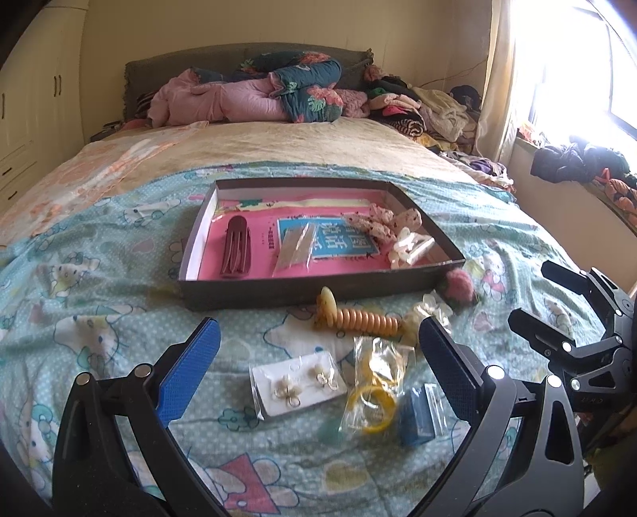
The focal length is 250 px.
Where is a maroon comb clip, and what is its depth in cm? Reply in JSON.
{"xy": [235, 251], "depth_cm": 25.8}
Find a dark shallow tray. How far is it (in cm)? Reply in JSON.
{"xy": [302, 290], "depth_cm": 20.6}
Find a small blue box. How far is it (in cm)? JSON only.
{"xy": [418, 415], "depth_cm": 12.7}
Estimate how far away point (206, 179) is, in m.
0.422
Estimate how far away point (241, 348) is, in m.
0.176
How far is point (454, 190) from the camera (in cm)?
54.0
